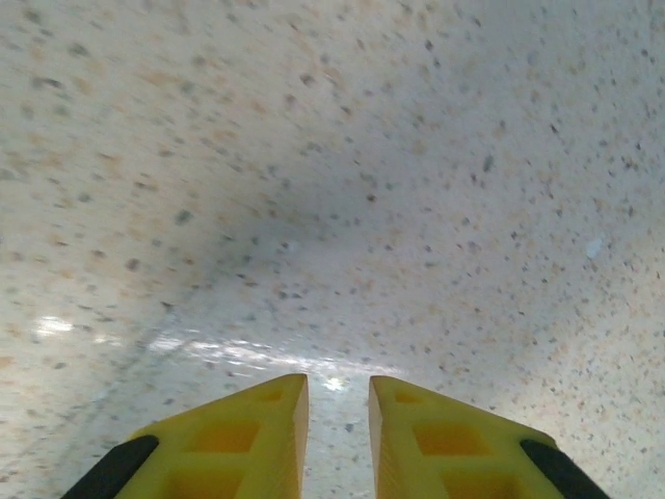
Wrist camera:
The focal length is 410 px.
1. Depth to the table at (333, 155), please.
Approximately 11.5 centimetres.
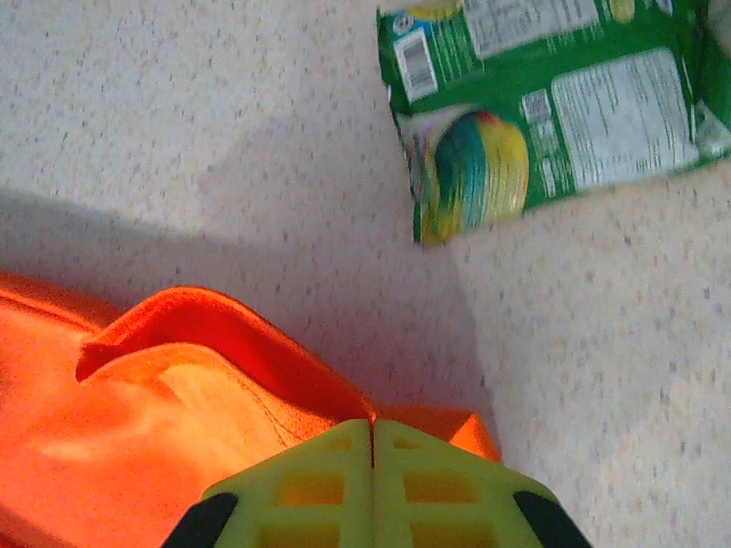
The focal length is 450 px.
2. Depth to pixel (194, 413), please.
Approximately 26.1 centimetres.
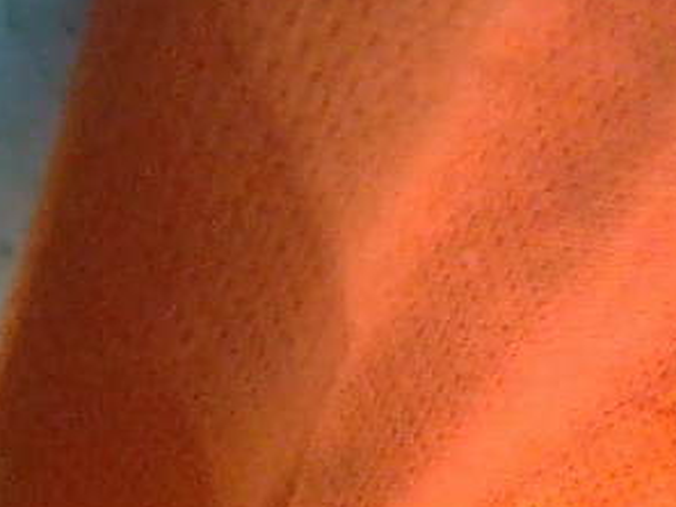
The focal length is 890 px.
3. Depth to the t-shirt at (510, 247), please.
Approximately 7.7 centimetres.
